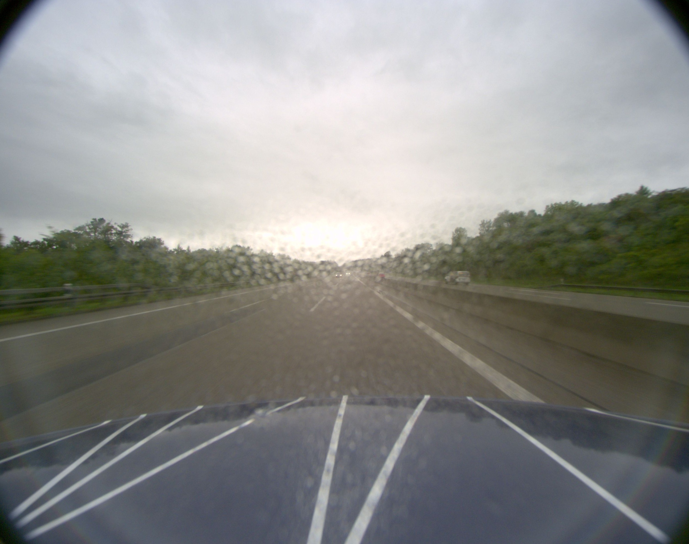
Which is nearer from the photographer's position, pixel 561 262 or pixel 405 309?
pixel 405 309

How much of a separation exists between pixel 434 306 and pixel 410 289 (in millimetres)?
5949

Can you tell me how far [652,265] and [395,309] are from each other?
28609mm

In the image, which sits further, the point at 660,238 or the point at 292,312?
the point at 660,238

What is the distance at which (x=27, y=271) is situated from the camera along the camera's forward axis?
1453 cm

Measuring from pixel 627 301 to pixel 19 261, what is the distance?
37.7 metres

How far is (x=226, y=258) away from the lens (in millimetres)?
38682

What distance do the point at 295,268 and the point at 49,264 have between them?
6006 centimetres

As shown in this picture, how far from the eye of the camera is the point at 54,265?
16209 mm

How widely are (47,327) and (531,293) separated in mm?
27493

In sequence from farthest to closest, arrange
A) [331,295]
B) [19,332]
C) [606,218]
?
1. [606,218]
2. [331,295]
3. [19,332]

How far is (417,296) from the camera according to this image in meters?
14.4

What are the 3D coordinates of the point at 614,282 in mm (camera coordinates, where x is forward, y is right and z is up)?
(23896, 26546, -789)

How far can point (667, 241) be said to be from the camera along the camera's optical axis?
24.7 metres

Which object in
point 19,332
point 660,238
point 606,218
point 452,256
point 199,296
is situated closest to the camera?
point 19,332

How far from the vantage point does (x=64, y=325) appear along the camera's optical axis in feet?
29.0

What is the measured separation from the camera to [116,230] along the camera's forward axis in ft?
244

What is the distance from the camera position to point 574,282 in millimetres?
27842

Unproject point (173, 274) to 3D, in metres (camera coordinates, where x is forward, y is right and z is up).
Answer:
(26.22, -18.62, -0.01)

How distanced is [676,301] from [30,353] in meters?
30.8

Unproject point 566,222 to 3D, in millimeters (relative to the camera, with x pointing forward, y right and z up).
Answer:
(38140, 34728, 8278)

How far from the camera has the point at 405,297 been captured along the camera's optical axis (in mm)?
14963

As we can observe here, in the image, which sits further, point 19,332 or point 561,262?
point 561,262
